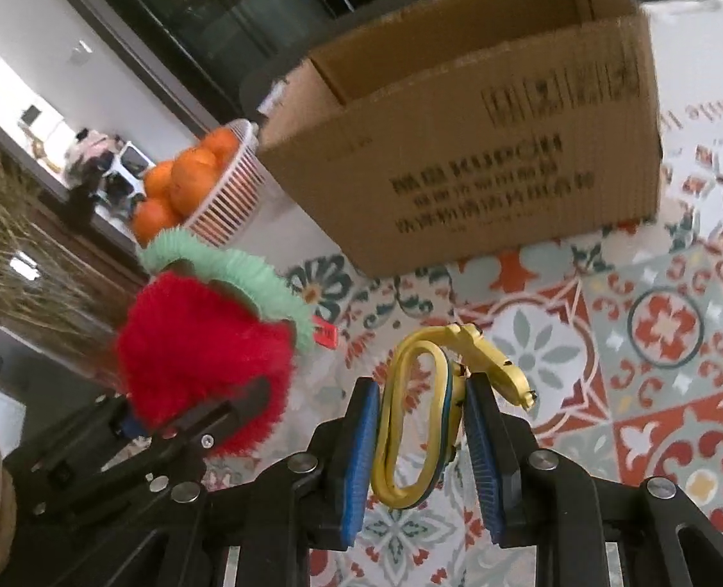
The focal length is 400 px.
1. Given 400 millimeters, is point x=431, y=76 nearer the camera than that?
Yes.
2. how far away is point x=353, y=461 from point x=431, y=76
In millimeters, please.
167 millimeters.
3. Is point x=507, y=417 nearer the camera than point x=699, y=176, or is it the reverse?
Point x=507, y=417.
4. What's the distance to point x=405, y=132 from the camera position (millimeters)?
198 millimeters.
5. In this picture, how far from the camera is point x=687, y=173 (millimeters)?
215 millimeters.
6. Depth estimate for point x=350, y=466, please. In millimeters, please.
81 millimeters.
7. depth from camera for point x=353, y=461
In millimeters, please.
83 millimeters.
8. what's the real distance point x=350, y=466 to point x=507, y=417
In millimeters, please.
42 millimeters.
